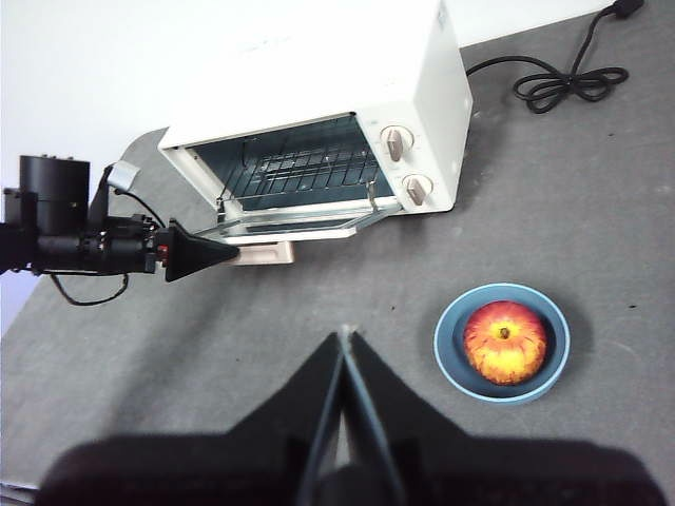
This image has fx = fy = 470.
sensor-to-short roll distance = Short roll not visible
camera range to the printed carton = Not in this picture
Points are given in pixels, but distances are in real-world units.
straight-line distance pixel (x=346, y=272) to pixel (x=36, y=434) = 515 millimetres
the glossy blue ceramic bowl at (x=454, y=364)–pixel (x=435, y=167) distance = 218 millimetres
